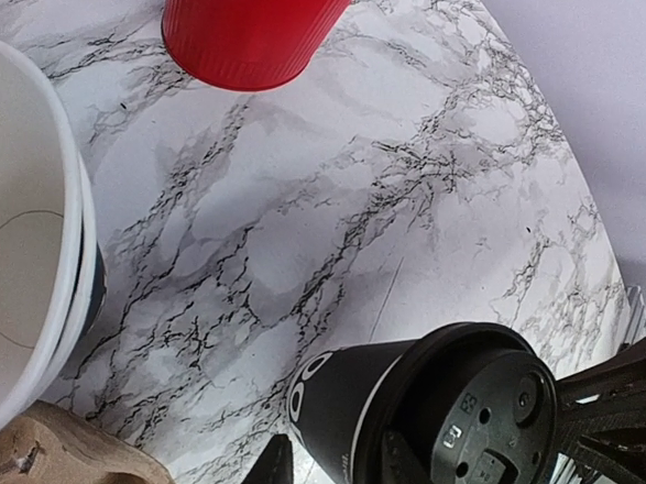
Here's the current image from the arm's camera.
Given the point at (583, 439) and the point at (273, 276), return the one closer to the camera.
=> the point at (583, 439)
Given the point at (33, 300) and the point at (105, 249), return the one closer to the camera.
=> the point at (33, 300)
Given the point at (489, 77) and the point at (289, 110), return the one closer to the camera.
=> the point at (289, 110)
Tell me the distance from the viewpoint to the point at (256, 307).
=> approx. 19.3 cm
